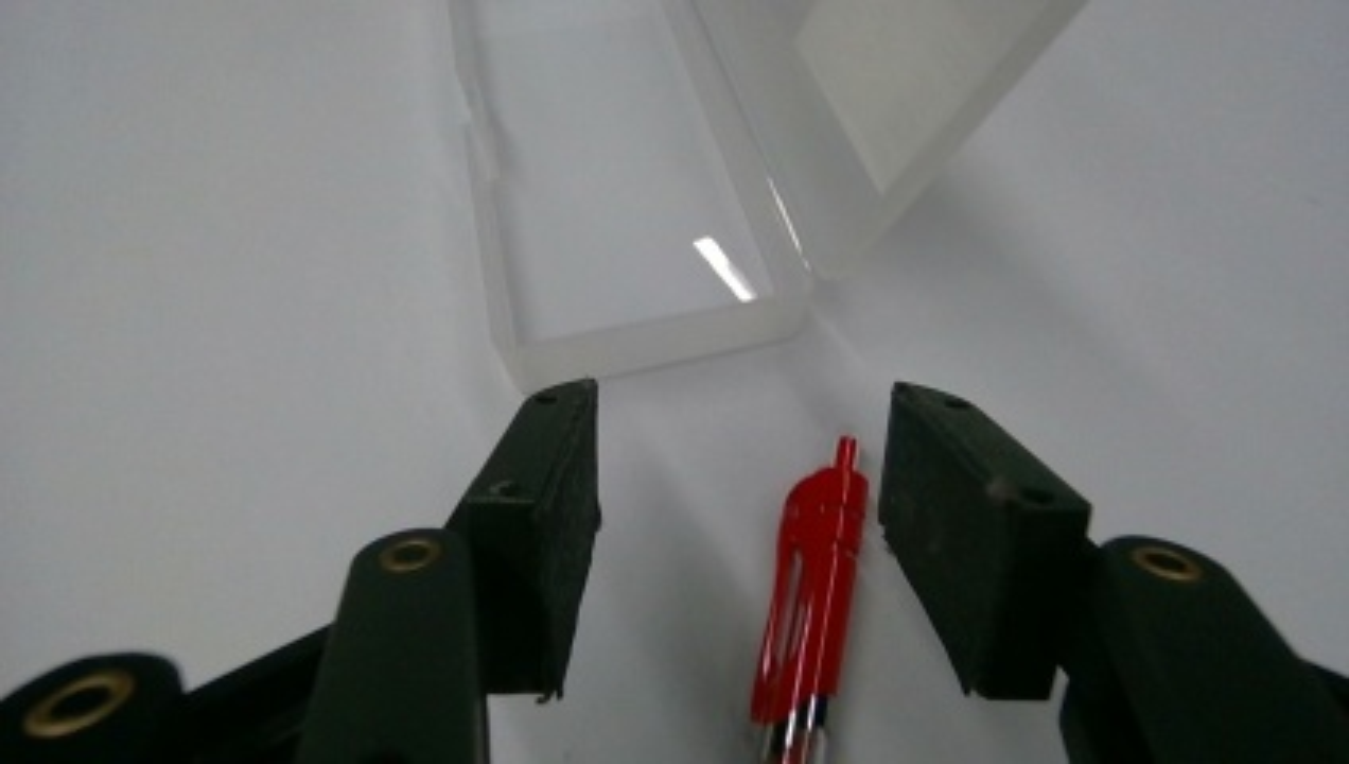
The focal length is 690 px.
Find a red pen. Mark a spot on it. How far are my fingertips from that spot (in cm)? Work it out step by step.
Where the fingertips would meet: pixel (728, 422), depth ≈ 11.2 cm
Red pen: pixel (825, 501), depth ≈ 13.7 cm
Forward = object depth - fingertip depth = 13.7 - 11.2 = 2.5 cm
Right of the fingertips ≈ 2.1 cm
Down from the fingertips ≈ 1.7 cm
Distance = √(forward² + right² + down²) = √(2.5² + 2.1² + 1.7²) = 3.7 cm
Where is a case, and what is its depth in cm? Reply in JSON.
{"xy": [714, 135], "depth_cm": 20.4}
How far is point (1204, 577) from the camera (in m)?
0.063
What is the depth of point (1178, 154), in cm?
20.1
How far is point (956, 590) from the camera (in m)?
0.077
